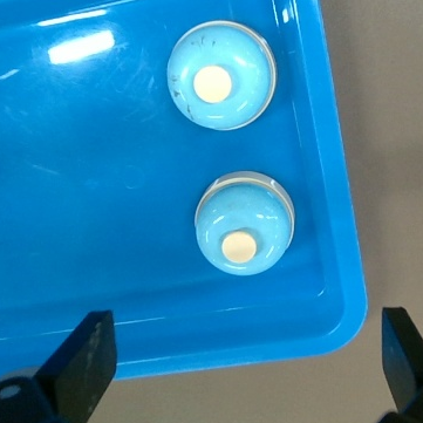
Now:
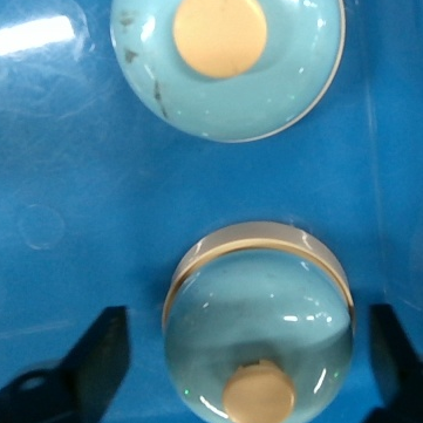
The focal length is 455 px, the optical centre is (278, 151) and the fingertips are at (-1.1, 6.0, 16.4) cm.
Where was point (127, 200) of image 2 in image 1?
[175, 161]
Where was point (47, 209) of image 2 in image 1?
[136, 167]
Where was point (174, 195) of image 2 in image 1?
[199, 157]
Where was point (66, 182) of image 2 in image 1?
[145, 153]
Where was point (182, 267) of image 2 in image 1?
[205, 193]
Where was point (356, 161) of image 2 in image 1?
[291, 138]
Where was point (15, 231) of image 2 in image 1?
[120, 179]
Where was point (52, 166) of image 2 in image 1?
[138, 145]
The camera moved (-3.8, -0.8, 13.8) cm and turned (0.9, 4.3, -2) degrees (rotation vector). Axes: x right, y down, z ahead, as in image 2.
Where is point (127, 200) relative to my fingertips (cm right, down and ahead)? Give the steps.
Match in image 1: (175, 161)
Lens distortion: small
Corrected for the turn = (175, 161) rotated by (-0.9, -4.3, 2) degrees = (138, 164)
Parallax in y = 164 − 200 = -36 px
Pixels from centre = 164 − 151 = 13 px
Depth = (focal length × move down − pixels from centre × move ahead) / parallax = (455 × (-0.8) − 13 × 13.8) / (-36) = (-364 − 179.4) / (-36) = -543.4 / (-36) = 15.1 cm
Right of the camera = (x − centre x) × depth / focal length = (127 − 278) × 15.1 / 455 = -5.0 cm
Down from the camera = (y − centre y) × depth / focal length = (200 − 151) × 15.1 / 455 = 1.6 cm
From the fingertips = (right, down, depth) − fingertips = (-5.0, 1.6, 15.1) − (-1.1, 6.0, 16.4) = (-3.9, -4.4, -1.3) cm
Between the fingers? no
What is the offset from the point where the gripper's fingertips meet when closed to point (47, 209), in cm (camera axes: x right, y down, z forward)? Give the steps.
Match in image 1: (136, 167)
Lens distortion: small
Corrected for the turn = (136, 167) rotated by (-0.9, -4.3, 2) degrees = (97, 169)
Parallax in x = 97 − 47 = 50 px
Pixels from centre = 97 − 278 = -181 px
Depth = (focal length × move right − pixels from centre × move ahead) / parallax = (455 × (-3.8) − (-181) × 13.8) / 50 = (-1729 − (-2497.8)) / 50 = 768.8 / 50 = 15.4 cm
Right of the camera = (x − centre x) × depth / focal length = (47 − 278) × 15.4 / 455 = -7.8 cm
Down from the camera = (y − centre y) × depth / focal length = (209 − 151) × 15.4 / 455 = 2.0 cm
From the fingertips = (right, down, depth) − fingertips = (-7.8, 2.0, 15.4) − (-1.1, 6.0, 16.4) = (-6.7, -4.0, -1.0) cm
Between the fingers? no
